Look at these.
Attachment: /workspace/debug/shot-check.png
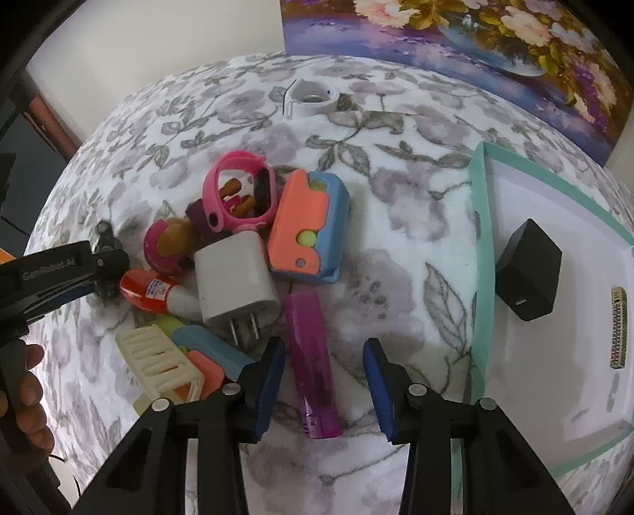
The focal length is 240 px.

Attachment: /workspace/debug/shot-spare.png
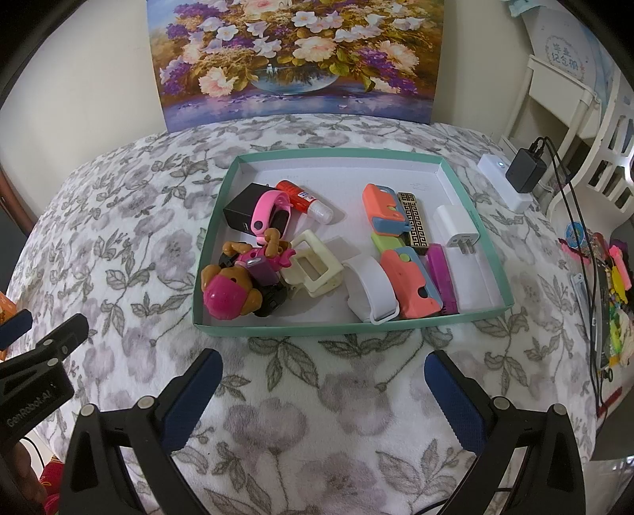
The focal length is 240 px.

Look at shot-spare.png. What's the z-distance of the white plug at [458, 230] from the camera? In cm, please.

22.2 cm

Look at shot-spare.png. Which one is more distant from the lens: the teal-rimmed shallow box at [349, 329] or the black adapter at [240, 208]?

the black adapter

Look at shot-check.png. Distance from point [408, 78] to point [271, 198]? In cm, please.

25.3 cm

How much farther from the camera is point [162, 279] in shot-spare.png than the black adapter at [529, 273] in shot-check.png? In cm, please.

13.0 cm

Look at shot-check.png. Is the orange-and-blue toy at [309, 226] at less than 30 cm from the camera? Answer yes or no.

yes

